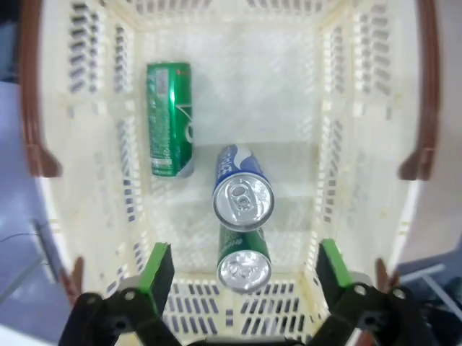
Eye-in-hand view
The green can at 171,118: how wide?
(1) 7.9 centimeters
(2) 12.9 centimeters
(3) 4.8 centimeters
3

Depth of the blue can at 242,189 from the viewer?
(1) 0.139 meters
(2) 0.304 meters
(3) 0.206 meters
3

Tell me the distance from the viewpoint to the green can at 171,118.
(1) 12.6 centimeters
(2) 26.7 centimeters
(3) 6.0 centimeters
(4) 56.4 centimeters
2

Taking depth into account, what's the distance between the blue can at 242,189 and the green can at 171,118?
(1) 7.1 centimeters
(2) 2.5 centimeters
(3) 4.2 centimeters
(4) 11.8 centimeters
4

